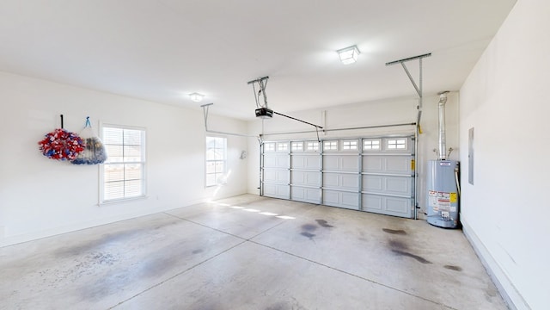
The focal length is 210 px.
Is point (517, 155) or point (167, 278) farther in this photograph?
point (167, 278)

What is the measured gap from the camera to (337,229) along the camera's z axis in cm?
432

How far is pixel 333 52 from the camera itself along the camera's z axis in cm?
283

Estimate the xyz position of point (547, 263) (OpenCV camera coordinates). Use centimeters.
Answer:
(190, 76, 147)

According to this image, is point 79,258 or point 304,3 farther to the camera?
point 79,258

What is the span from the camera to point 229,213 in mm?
5469

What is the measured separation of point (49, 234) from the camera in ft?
12.8

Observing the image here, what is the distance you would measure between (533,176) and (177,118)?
6545 mm

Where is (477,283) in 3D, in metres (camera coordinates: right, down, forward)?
(2.36, 1.50, 2.47)

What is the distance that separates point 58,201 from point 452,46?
6.84m

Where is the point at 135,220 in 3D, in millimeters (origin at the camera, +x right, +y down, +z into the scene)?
(-3234, 1502, 4910)

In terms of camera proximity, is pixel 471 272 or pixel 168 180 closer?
pixel 471 272

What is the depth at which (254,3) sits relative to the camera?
1.90 meters

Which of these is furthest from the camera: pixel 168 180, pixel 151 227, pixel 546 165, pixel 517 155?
pixel 168 180

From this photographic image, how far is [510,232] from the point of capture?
206cm

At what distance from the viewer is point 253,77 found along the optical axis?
147 inches

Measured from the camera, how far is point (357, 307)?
82.2 inches

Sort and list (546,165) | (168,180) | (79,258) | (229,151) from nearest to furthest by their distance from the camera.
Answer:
(546,165), (79,258), (168,180), (229,151)

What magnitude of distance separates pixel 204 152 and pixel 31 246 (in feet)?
13.0

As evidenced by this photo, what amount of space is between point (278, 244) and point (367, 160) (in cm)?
355

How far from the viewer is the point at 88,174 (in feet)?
14.4

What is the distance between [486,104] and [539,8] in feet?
4.98

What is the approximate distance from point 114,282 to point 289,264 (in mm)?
2135
